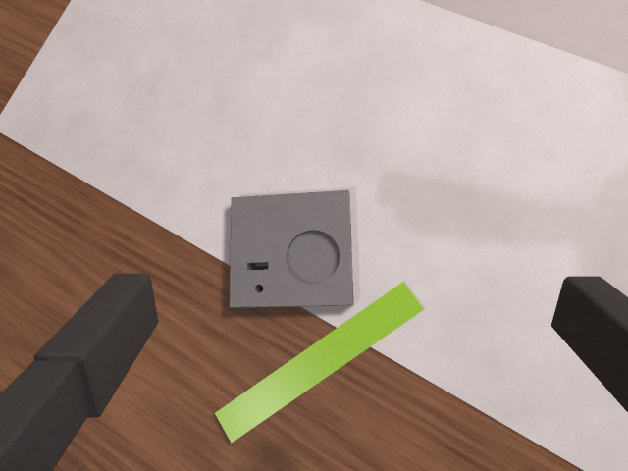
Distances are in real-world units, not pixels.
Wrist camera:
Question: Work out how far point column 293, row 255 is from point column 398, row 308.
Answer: Around 76 mm

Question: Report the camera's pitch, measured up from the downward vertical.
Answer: Around 14°

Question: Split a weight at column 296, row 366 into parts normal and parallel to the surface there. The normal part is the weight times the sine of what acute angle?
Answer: Around 90°

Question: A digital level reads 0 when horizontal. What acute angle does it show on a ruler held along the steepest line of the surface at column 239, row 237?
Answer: Around 0°

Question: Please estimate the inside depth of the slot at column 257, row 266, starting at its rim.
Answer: Around 9 mm

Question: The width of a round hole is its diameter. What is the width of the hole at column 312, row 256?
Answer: Around 35 mm

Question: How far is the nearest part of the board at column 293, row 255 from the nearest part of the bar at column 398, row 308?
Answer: Around 6 mm

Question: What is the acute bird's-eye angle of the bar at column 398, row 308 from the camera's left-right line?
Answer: Around 34°

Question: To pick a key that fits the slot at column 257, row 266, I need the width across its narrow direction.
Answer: Around 5 mm

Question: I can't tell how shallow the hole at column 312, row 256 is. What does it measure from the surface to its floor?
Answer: Around 4 mm

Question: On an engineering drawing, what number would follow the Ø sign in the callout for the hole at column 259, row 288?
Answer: Around 6 mm

